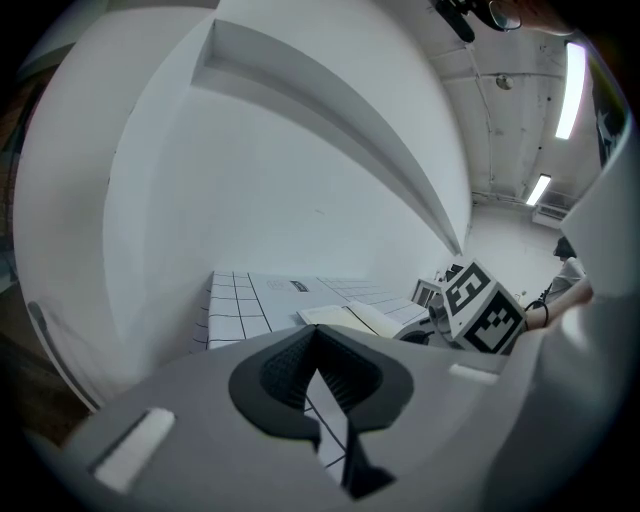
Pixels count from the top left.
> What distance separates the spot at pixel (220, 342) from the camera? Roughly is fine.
~19 centimeters.
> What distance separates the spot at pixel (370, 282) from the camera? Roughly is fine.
~84 centimeters.
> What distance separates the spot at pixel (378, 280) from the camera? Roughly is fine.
~99 centimeters.
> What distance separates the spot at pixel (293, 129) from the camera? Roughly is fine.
~44 centimeters.
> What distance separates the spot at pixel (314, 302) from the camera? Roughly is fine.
~44 centimeters.
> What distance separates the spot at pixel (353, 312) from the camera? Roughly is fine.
~40 centimeters.
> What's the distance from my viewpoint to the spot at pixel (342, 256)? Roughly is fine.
~73 centimeters.
